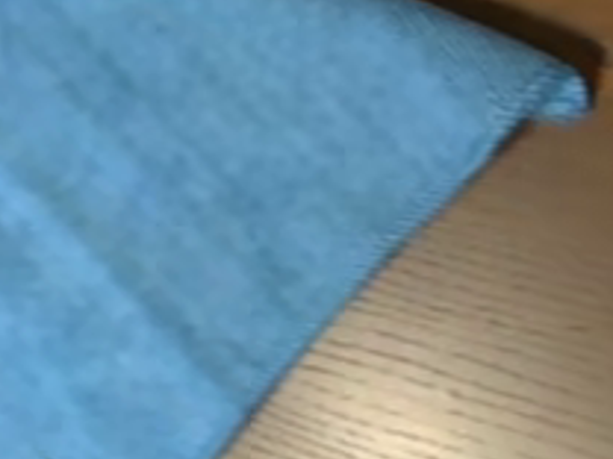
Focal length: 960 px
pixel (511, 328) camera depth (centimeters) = 25.9
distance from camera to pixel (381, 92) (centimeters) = 25.8
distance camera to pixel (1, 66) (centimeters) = 32.2
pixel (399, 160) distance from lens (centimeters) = 26.1
